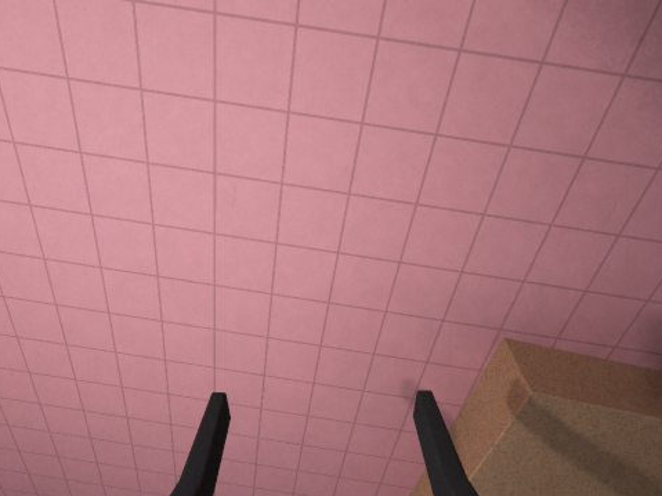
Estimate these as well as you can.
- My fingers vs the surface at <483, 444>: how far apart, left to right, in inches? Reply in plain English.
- For the fingers to line up with the surface at <483, 444>, the hand should shift 4.0 in to the right.
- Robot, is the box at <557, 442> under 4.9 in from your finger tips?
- No.
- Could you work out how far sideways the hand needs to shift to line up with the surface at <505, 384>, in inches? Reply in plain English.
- Measured left/right from the fingertips, the surface at <505, 384> sits 4.4 in to the right.
